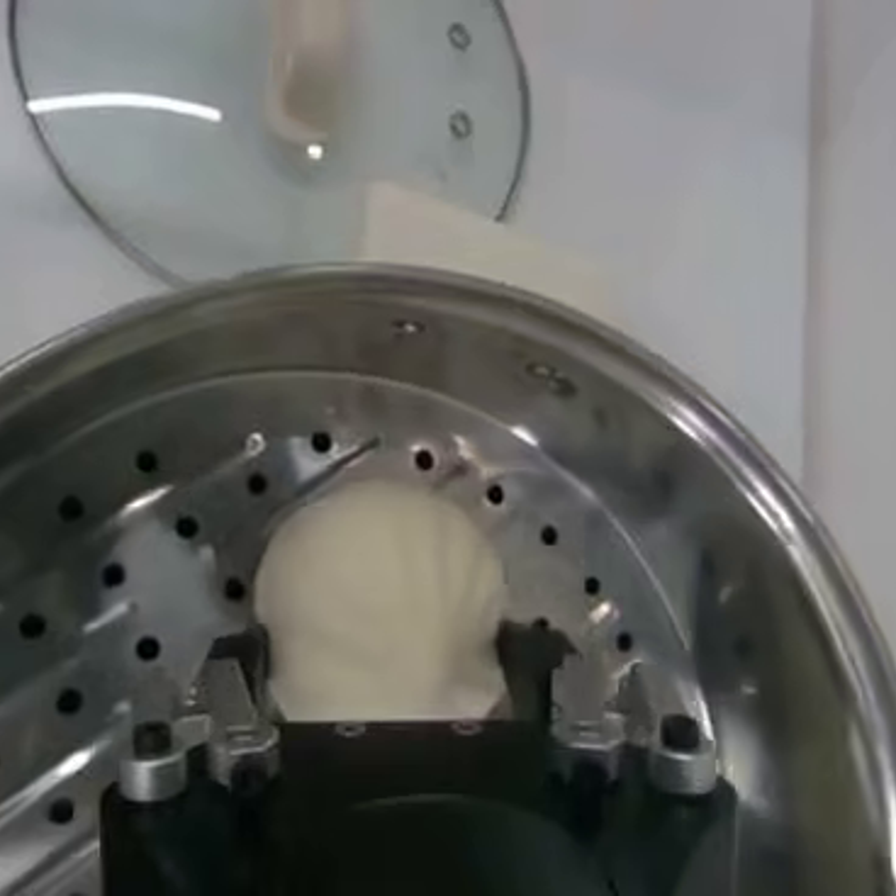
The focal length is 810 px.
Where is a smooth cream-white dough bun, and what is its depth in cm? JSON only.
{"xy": [381, 590], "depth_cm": 23.0}
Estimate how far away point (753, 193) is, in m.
0.520
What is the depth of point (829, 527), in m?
0.485
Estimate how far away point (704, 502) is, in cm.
23.3
